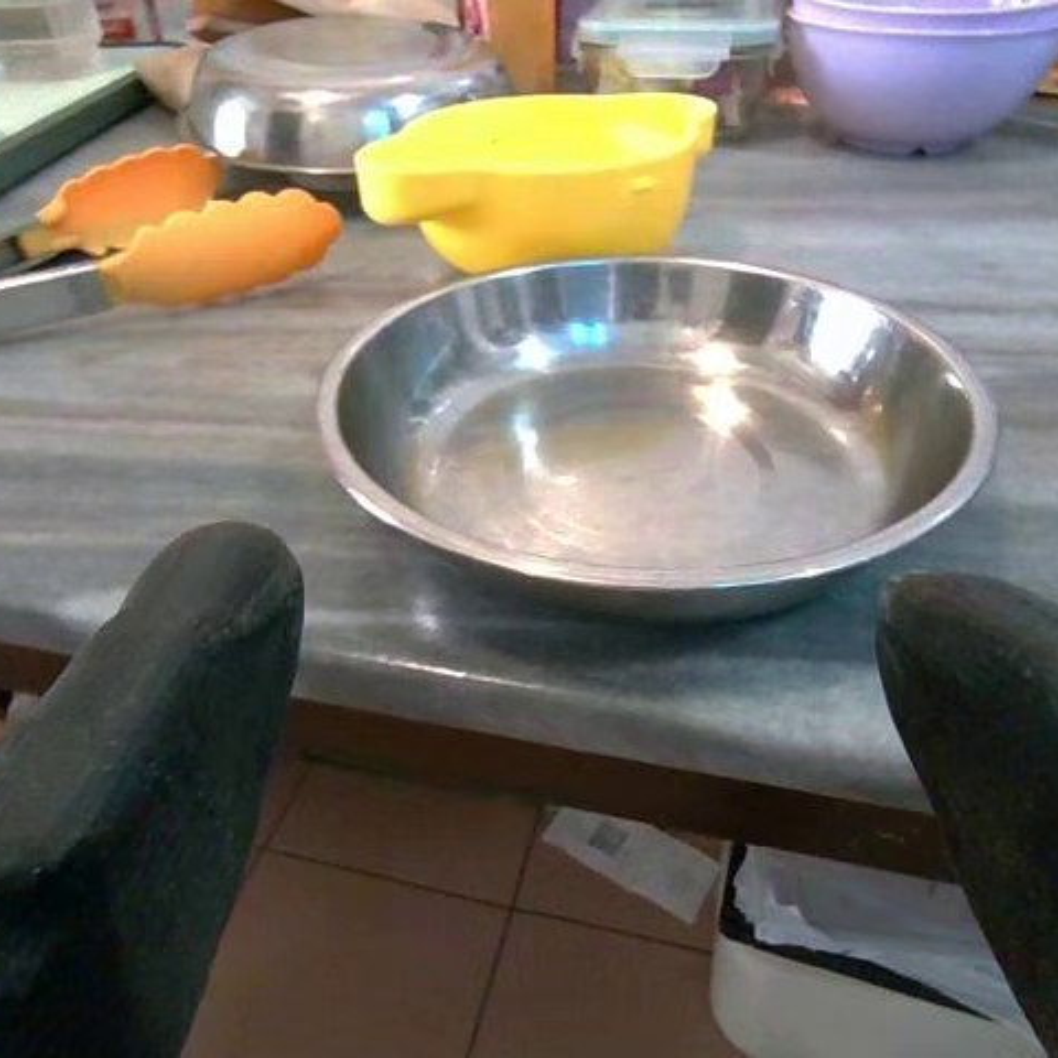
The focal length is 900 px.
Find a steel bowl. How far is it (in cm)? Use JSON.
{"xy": [655, 430], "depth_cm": 25.3}
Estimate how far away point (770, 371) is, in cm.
25.7
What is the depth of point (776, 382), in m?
0.254
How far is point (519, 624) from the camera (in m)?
0.199
